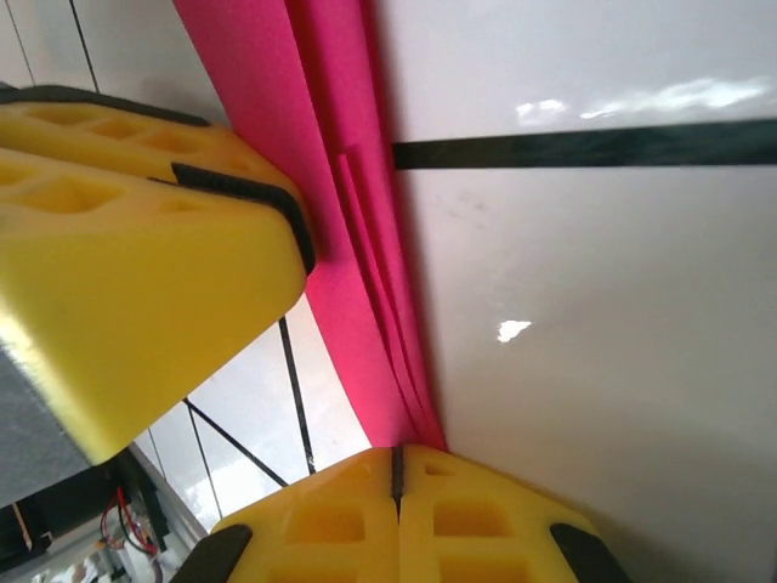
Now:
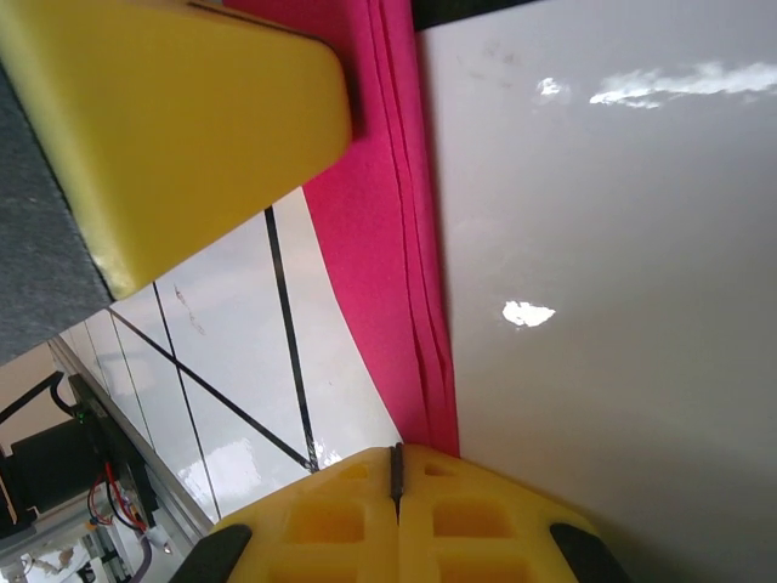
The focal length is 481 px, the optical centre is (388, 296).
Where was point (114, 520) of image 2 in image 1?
[126, 544]
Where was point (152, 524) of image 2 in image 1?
[163, 548]
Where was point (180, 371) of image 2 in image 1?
[191, 410]
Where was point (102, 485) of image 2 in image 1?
[114, 509]
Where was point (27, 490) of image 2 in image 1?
[41, 517]
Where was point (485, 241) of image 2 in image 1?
[463, 342]
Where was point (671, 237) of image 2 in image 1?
[610, 363]
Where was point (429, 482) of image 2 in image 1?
on the gripper
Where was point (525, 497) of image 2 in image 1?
on the gripper
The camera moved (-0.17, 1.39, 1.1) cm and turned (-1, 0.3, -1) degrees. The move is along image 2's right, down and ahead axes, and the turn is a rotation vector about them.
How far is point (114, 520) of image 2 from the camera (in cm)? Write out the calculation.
Match in image 1: (126, 544)
Lens distortion: small
With the camera's turn undone = (126, 544) rotated by (1, -0.3, 1) degrees = (121, 530)
Disparity in y = 530 − 520 = 10 px
Pixels from centre = 530 − 296 = 234 px
Depth = (focal length × move down − pixels from centre × move ahead) ÷ disparity = (481 × 1.39 − 234 × 1.1) ÷ 10 = (668.59 − 257.4) ÷ 10 = 411.19 ÷ 10 = 41.1 cm
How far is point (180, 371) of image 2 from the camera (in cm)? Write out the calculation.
Match in image 1: (191, 410)
Lens distortion: small
With the camera's turn undone = (191, 410) rotated by (1, -0.3, 1) degrees = (187, 398)
Disparity in y = 398 − 371 = 27 px
Pixels from centre = 398 − 296 = 102 px
Depth = (focal length × move down − pixels from centre × move ahead) ÷ disparity = (481 × 1.39 − 102 × 1.1) ÷ 27 = (668.59 − 112.2) ÷ 27 = 556.39 ÷ 27 = 20.6 cm
